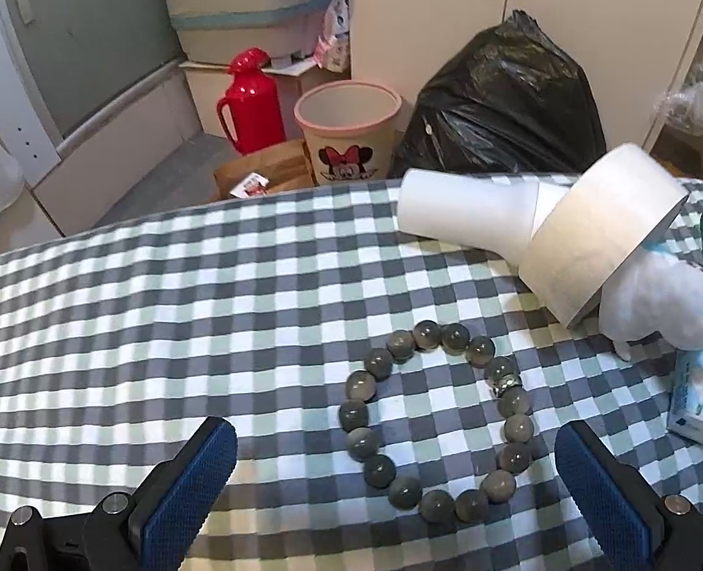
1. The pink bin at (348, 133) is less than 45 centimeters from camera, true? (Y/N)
N
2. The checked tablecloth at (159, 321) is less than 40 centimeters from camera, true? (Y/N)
Y
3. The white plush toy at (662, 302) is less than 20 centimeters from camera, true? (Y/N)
Y
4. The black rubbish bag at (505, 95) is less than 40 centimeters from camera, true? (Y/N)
N
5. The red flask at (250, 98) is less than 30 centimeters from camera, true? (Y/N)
N
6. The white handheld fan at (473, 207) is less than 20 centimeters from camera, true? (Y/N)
Y
